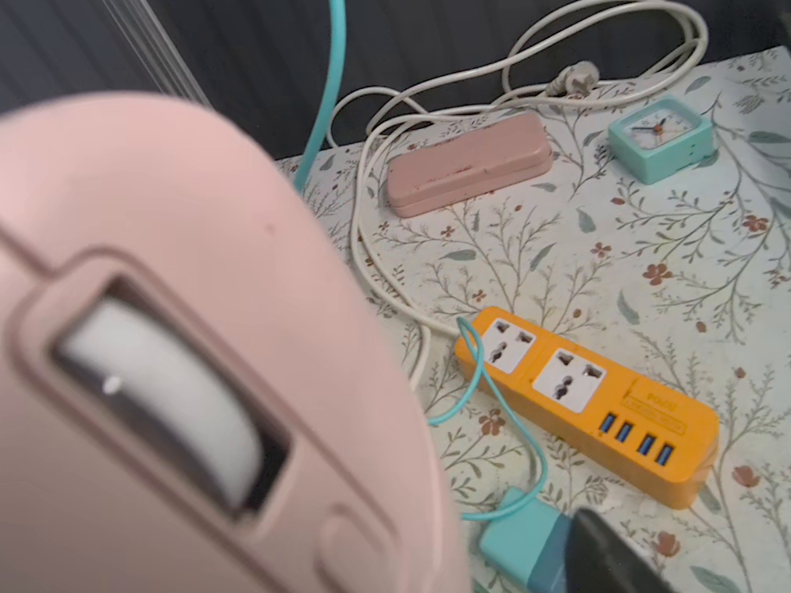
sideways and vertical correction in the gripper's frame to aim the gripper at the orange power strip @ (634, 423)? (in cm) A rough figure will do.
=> Move the gripper 16 centimeters to the right and 14 centimeters down.
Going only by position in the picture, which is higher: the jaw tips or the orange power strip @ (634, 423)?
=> In the picture, the orange power strip @ (634, 423) appears higher than the jaw tips.
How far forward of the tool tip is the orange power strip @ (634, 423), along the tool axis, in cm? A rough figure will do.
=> Close to 16 centimeters.
